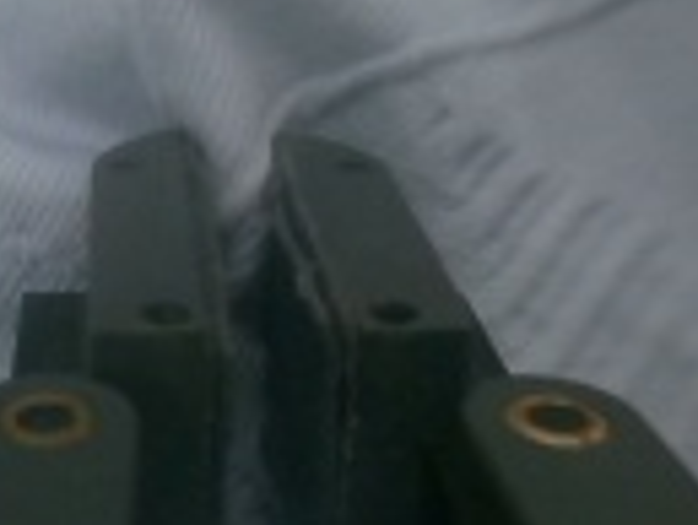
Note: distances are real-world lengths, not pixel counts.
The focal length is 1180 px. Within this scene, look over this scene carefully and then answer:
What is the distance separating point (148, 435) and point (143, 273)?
0.037ft

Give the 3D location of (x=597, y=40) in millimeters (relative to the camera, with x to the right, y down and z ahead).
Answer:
(23, -21, 116)

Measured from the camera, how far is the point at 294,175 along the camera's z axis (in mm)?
92

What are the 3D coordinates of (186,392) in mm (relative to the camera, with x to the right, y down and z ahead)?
(-10, 8, 74)

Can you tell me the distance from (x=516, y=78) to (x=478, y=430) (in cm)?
5.1

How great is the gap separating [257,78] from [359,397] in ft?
0.130

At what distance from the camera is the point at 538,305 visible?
4.18 inches

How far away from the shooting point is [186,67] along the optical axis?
10.1 centimetres

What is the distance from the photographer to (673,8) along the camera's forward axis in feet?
0.386

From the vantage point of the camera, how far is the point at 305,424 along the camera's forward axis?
82mm

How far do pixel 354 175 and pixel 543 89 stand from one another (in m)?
0.028

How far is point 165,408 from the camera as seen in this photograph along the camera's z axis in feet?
0.243

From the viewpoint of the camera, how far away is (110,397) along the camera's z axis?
6.8cm

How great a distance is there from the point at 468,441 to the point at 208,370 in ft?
0.054

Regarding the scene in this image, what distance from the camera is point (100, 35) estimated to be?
0.341 ft

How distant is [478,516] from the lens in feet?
0.223

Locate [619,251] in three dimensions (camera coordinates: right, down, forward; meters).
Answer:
(0.023, -0.001, 0.110)
